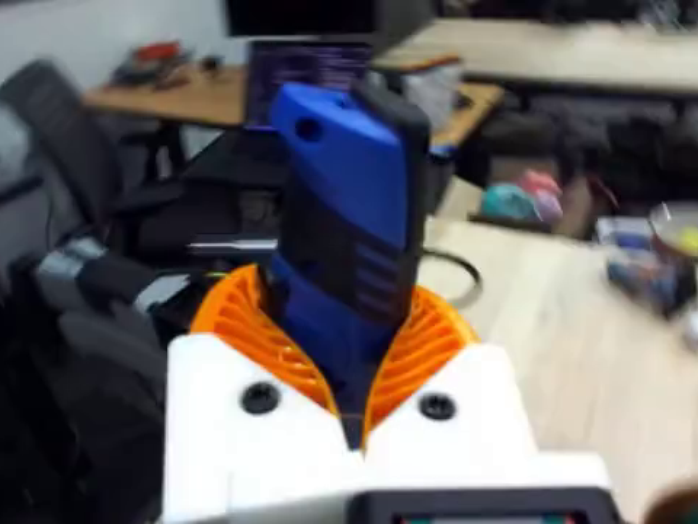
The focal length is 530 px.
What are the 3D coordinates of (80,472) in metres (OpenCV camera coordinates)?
(-0.773, 0.606, 1.539)

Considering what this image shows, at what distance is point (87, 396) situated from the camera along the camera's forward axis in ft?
6.07

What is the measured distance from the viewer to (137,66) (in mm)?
2213

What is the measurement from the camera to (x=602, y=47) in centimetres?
225.5

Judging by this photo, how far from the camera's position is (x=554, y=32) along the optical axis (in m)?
2.54

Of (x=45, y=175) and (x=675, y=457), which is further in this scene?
(x=45, y=175)

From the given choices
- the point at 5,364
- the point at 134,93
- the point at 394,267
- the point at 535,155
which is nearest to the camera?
the point at 394,267

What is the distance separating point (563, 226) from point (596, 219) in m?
0.09

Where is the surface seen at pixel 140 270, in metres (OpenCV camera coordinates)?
(-0.204, 0.008, 0.520)

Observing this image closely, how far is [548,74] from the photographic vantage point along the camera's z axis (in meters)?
2.00

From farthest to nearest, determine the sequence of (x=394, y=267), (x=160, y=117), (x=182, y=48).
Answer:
(x=182, y=48) > (x=160, y=117) > (x=394, y=267)

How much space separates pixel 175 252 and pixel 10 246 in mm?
966

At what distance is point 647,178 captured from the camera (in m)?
2.39

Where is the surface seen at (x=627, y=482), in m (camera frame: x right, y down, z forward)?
(0.265, 0.210, 0.510)

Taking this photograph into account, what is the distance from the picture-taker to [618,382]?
0.61 meters

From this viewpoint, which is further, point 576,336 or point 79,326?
point 576,336

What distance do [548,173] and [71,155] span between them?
1.33 metres

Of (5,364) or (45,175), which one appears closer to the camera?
(5,364)

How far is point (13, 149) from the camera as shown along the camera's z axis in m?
2.05

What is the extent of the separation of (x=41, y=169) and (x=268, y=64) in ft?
4.58

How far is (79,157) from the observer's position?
1615 millimetres

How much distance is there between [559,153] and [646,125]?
402 mm

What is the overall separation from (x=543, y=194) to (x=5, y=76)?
1955 mm
